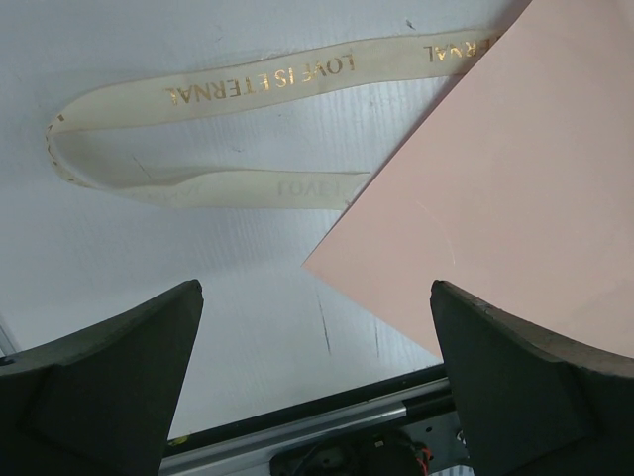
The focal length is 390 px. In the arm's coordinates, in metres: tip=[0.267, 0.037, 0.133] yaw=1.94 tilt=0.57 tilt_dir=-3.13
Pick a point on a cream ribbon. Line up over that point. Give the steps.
Cream ribbon: pixel (248, 86)
Where the gripper would land: (278, 209)
Error right in the image ≈ -0.015 m
Error up in the image ≈ 0.075 m
Image right, in the arm's axes = (cos(yaw), sin(yaw)) = (cos(1.94), sin(1.94)) = (-0.361, 0.933)
Image up, in the arm's axes = (-sin(yaw), cos(yaw)) = (-0.933, -0.361)
Move = error right * image right + error up * image up = -0.015 * (-0.361, 0.933) + 0.075 * (-0.933, -0.361) = (-0.065, -0.041) m
Target = tip + move = (0.267, 0.037) + (-0.065, -0.041) = (0.202, -0.004) m
Distance to move = sqrt((-0.065)^2 + (-0.041)^2) = 0.077 m
Lined up before the move (within 0.02 m)? 0.077 >= 0.02, so no
